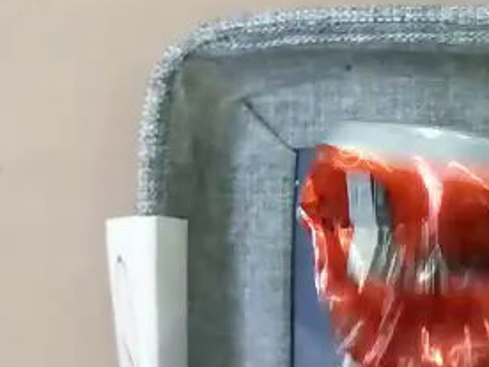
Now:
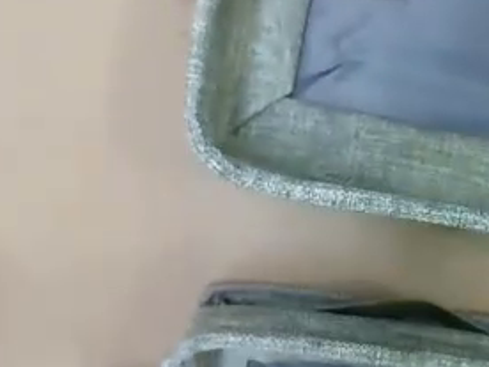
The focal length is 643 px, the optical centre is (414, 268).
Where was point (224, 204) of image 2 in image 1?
out of view
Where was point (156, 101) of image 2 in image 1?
out of view
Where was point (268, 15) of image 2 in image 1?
out of view
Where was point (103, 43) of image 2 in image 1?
out of view
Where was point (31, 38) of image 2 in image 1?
out of view
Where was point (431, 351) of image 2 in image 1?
out of view
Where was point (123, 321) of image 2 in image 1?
out of view
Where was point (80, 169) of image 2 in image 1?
out of view
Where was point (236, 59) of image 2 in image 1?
out of view
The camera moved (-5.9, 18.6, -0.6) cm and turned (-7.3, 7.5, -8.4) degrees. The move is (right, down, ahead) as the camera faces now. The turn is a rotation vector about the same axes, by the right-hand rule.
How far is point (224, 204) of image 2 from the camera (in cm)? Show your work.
Match in image 1: out of view, so can't triangulate
Estimated depth ≈ 34.0 cm
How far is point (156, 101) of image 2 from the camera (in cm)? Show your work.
Match in image 1: out of view, so can't triangulate
Estimated depth ≈ 32.7 cm
